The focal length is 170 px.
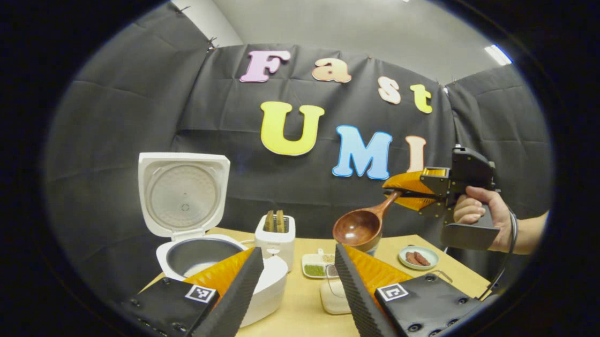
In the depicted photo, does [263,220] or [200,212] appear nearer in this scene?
[200,212]

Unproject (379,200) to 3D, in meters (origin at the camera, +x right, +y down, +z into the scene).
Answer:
(0.485, 0.220, 0.950)

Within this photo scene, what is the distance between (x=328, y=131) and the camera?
945 mm

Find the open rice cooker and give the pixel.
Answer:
[194,246]

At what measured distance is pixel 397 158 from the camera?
96.1 cm

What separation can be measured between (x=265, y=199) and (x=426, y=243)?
1.01 metres

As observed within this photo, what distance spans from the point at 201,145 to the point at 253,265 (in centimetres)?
95.9

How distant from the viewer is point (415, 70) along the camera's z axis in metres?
0.96

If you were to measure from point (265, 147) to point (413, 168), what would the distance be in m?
0.95

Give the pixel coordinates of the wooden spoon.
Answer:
(362, 227)

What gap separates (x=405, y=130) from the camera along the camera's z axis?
0.96 meters

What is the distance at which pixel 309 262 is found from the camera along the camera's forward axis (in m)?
0.60

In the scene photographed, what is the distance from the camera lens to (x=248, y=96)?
0.91 metres

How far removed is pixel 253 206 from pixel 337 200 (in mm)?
482

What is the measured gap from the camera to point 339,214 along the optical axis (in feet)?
3.10

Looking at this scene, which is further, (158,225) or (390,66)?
(390,66)

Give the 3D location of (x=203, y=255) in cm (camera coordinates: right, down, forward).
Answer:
(-29.8, 30.2, 40.2)

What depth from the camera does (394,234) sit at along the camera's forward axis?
2.917 ft

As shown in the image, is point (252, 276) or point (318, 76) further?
point (318, 76)
